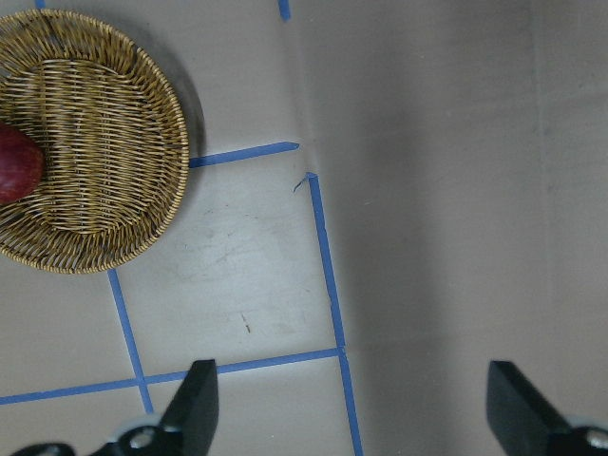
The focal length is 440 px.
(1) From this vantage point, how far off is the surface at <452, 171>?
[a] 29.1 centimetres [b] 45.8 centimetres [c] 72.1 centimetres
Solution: b
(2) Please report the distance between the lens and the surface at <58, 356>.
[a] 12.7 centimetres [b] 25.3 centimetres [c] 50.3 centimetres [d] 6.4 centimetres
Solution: c
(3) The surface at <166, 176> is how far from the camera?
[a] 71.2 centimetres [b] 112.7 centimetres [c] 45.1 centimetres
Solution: c
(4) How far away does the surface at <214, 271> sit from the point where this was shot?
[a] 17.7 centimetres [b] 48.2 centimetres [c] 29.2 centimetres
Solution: b
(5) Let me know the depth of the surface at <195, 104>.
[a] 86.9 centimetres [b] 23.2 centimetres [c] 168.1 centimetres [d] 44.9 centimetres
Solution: d
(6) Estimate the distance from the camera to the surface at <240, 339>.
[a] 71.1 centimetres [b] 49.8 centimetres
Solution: b
